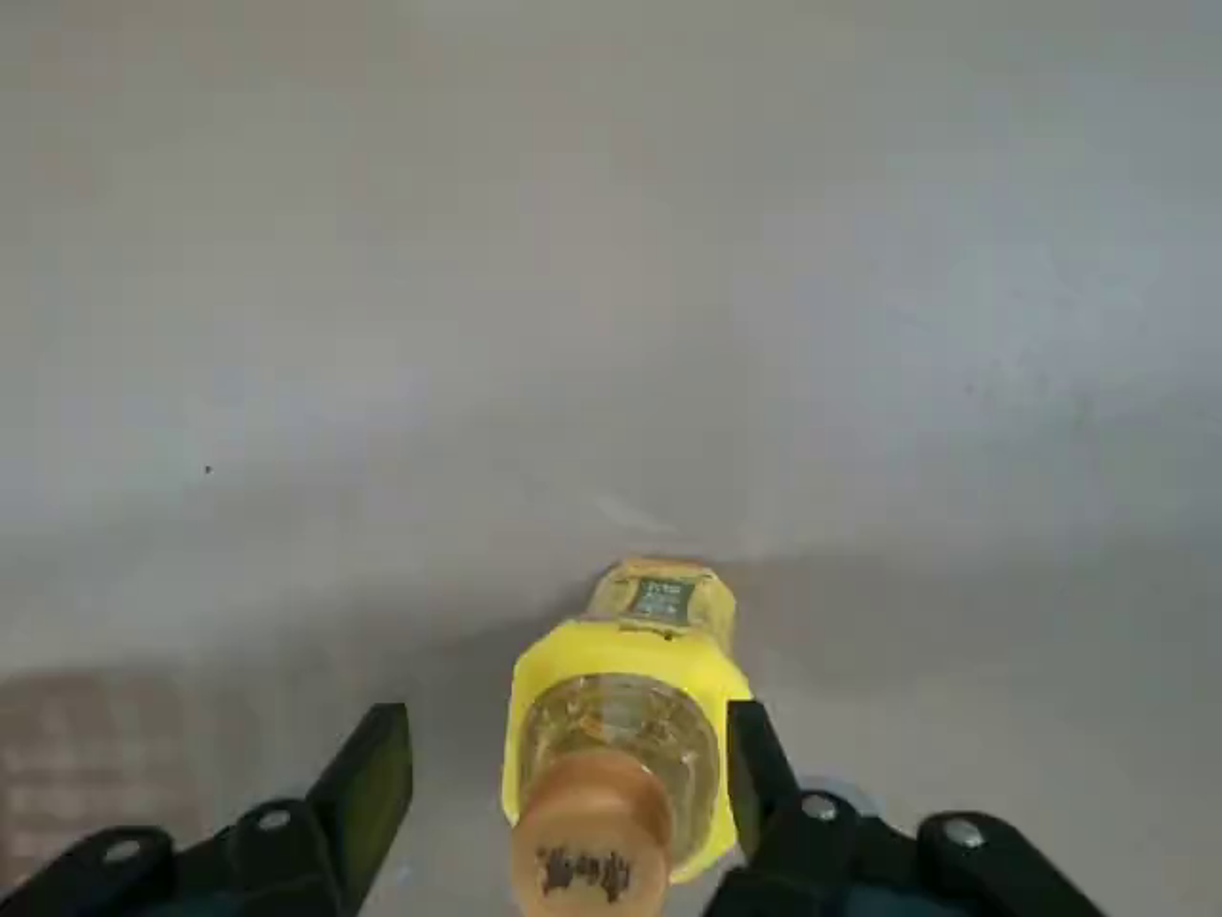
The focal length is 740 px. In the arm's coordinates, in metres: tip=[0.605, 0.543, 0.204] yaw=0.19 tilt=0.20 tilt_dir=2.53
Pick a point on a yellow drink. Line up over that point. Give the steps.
Yellow drink: at (621, 734)
Going straight down, the gripper lands at: (577, 714)
Gap right in the image ≈ 0.009 m
Gap up in the image ≈ -0.004 m
Image right, in the arm's axes = (cos(yaw), sin(yaw)) = (cos(0.19), sin(0.19)) = (0.982, 0.189)
Image up, in the arm's axes = (-sin(yaw), cos(yaw)) = (-0.189, 0.982)
Move = gap right * image right + gap up * image up = 0.009 * (0.982, 0.189) + (-0.004) * (-0.189, 0.982) = (0.010, -0.002) m
Goal = tip + move = (0.605, 0.543) + (0.010, -0.002) = (0.615, 0.541) m
Length of the move = sqrt(0.010^2 + (-0.002)^2) = 0.010 m
Lined up to begin with (within 0.02 m)? 0.010 < 0.02, so yes
